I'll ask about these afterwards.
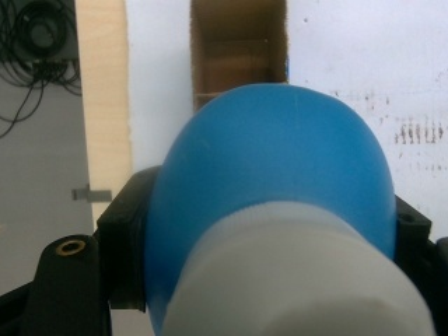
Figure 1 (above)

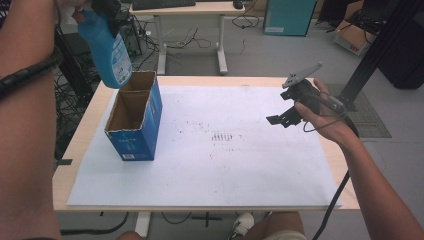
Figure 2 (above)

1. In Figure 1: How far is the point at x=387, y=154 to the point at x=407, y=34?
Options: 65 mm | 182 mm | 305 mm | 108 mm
182 mm
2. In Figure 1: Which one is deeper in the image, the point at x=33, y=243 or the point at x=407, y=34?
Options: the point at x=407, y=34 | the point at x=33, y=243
the point at x=33, y=243
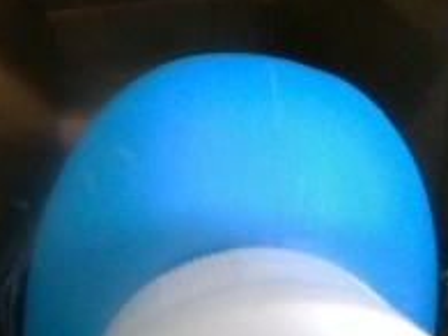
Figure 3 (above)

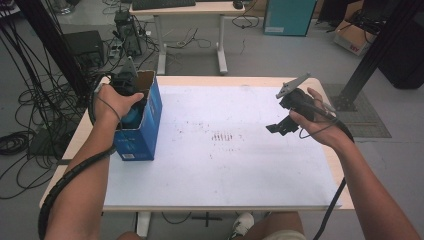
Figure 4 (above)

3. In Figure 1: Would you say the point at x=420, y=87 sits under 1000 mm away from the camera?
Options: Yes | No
Yes
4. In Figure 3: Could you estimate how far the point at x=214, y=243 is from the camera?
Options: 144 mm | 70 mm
70 mm
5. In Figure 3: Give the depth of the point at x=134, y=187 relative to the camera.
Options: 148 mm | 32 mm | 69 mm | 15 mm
69 mm
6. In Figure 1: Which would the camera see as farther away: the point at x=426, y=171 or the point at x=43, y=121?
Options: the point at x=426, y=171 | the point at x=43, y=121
the point at x=43, y=121
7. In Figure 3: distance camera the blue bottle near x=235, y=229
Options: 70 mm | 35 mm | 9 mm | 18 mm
70 mm
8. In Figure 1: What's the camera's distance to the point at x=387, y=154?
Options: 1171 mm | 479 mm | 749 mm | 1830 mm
479 mm
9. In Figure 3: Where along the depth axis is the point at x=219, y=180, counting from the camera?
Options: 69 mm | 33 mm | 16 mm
69 mm
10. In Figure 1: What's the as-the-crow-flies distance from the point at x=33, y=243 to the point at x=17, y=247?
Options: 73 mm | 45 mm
73 mm
